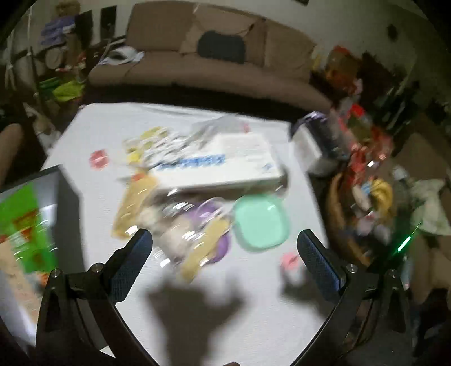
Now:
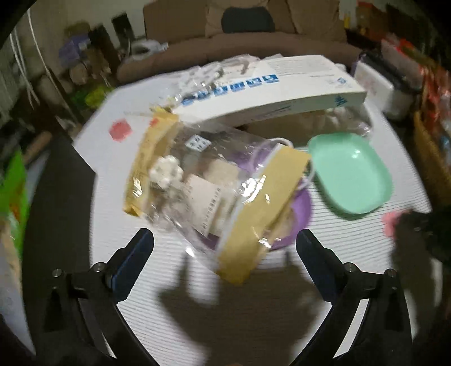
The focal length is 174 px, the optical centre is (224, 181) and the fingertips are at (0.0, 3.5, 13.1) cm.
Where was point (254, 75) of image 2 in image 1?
[209, 153]
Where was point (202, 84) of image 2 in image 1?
[171, 153]
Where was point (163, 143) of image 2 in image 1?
[147, 199]
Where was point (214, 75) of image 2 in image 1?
[180, 146]
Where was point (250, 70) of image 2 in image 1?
[207, 145]
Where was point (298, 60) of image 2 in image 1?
[245, 139]
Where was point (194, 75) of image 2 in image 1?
[166, 139]
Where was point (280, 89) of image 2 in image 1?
[223, 171]
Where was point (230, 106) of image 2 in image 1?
[188, 180]
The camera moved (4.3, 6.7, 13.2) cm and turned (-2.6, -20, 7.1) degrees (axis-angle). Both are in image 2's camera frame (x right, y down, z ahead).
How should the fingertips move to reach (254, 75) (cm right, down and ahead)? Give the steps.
Match in image 1: (209, 153)
Lens distortion: too large to triangulate
Depth ~ 20.2 cm
Right of the camera ~ 4.1 cm
Down from the camera ~ -14.4 cm
Offset = (right, down, depth) - fingertips = (4.1, -14.4, 20.2) - (0.0, 3.5, 13.1) = (4.1, -17.9, 7.1) cm
If I closed now, would that point be between the fingertips? no
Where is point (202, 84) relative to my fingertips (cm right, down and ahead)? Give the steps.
Match in image 1: (171, 153)
Lens distortion: too large to triangulate
Depth ~ 21.2 cm
Right of the camera ~ -2.9 cm
Down from the camera ~ -13.3 cm
Offset = (right, down, depth) - fingertips = (-2.9, -13.3, 21.2) - (0.0, 3.5, 13.1) = (-2.9, -16.8, 8.1) cm
If I closed now, would that point be between the fingertips? no
